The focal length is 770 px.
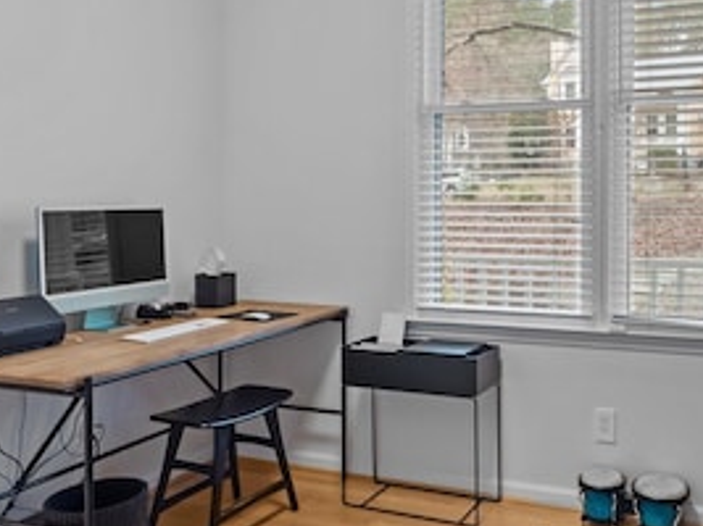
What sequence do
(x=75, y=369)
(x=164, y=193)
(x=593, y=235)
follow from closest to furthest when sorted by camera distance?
(x=75, y=369), (x=593, y=235), (x=164, y=193)

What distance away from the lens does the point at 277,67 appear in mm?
3508

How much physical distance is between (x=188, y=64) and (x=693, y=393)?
2503 mm

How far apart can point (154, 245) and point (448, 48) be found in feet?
4.58

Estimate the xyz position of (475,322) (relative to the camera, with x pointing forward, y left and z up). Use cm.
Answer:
(309, -51, -24)

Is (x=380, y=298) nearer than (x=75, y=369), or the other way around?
(x=75, y=369)

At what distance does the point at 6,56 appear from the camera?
280cm

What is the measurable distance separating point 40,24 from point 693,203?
2407 millimetres

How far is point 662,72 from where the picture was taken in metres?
2.66

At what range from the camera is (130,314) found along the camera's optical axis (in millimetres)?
3239

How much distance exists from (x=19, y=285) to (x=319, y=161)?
1.21m

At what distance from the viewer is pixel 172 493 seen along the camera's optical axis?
11.3ft

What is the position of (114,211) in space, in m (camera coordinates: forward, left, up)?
(3.01, 0.82, 0.20)

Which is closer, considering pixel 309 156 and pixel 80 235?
pixel 80 235

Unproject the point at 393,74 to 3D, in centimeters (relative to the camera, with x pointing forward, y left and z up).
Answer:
(319, -19, 79)

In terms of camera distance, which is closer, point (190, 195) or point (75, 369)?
point (75, 369)

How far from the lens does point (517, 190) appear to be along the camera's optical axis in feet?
9.87

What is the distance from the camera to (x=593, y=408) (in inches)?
113

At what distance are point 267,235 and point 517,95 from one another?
1.30 metres

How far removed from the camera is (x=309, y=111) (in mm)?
3431

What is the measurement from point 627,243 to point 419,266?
2.86 ft

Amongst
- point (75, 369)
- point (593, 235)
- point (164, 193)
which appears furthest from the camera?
point (164, 193)

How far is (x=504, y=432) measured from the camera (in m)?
3.07
